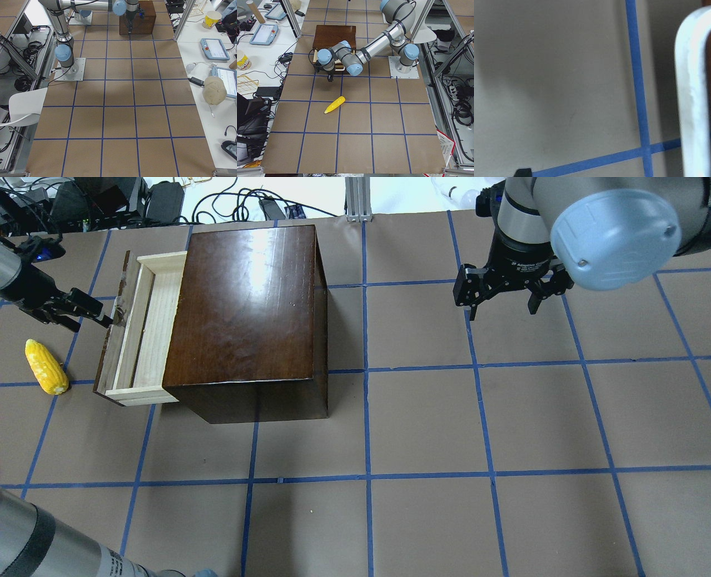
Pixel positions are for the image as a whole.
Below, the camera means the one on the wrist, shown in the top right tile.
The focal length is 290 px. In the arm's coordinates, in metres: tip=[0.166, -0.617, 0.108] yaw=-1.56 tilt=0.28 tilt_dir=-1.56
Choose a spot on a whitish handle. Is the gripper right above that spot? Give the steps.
Whitish handle: pixel (694, 106)
Where the gripper would land: (576, 119)
Error right in the image: about 0.026 m
Error up in the image: about 0.043 m
Image right, in the arm's axes = (cos(yaw), sin(yaw)) = (cos(-1.56), sin(-1.56)) = (0.011, -1.000)
Image up, in the arm's axes = (-sin(yaw), cos(yaw)) = (1.000, 0.011)
Move = error right * image right + error up * image up = 0.026 * (0.011, -1.000) + 0.043 * (1.000, 0.011) = (0.043, -0.026) m
Goal = tip + move = (0.166, -0.617) + (0.043, -0.026) = (0.209, -0.643) m
Distance to move = sqrt(0.043^2 + (-0.026)^2) = 0.050 m
Lined up (within 0.02 m)? 0.050 >= 0.02, so no
